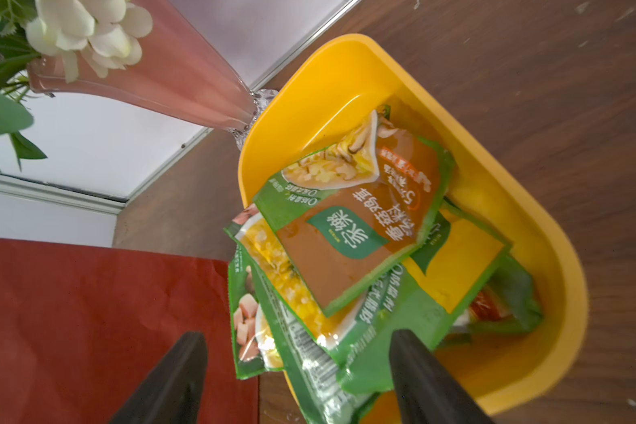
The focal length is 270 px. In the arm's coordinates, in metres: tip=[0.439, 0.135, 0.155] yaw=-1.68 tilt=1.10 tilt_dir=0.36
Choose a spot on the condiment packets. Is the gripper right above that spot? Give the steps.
Condiment packets: at (349, 232)
Going straight down, the gripper lands at: (369, 335)
Error right in the picture ≈ -0.007 m
Error up in the picture ≈ 0.052 m
Picture right, in the arm's axes = (cos(yaw), sin(yaw)) = (cos(-1.68), sin(-1.68)) = (-0.109, -0.994)
Picture up, in the arm's axes = (-sin(yaw), cos(yaw)) = (0.994, -0.109)
Move = error right × picture right + error up × picture up = -0.007 × (-0.109, -0.994) + 0.052 × (0.994, -0.109) = (0.052, 0.001) m
Target = tip + move = (0.439, 0.135) + (0.052, 0.001) = (0.491, 0.136) m
Length of the move = √(0.052² + 0.001²) = 0.052 m
Lined up (within 0.02 m)? 0.052 ≥ 0.02, so no
